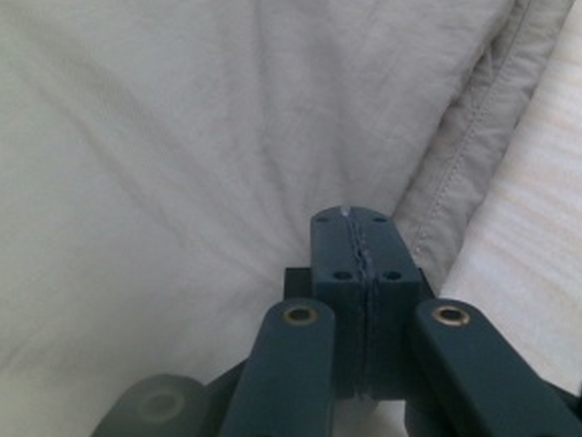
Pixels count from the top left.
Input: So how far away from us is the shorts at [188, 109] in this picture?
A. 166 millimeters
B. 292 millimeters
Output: A.
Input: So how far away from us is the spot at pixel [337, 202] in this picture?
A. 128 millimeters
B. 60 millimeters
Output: A.
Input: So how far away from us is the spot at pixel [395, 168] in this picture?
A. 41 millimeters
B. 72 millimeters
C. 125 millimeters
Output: C.
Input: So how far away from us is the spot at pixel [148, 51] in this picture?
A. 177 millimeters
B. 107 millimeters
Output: A.
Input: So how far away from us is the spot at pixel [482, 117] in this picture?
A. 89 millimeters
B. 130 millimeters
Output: B.
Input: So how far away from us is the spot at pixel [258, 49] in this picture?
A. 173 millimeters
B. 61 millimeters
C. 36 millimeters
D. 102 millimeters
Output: A.
